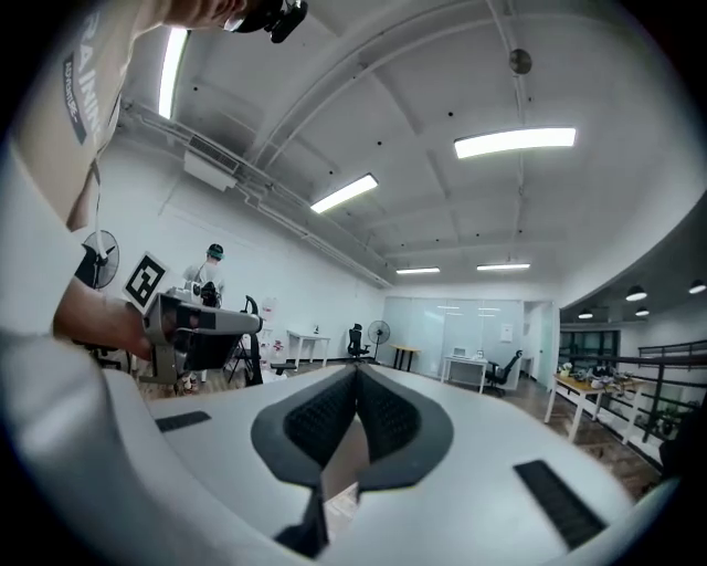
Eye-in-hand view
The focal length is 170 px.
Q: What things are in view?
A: Gripper jaws, people, fans, tables, office chairs, ceiling lights, railing
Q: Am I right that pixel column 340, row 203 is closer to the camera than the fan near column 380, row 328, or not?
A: Yes
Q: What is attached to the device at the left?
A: It is a square black-and-white marker.
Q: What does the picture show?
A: A fisheye view from a gripper with dark jaws shows a large white room with desks, chairs and ceiling lights, with a person's arm close by on the left and another person further back.
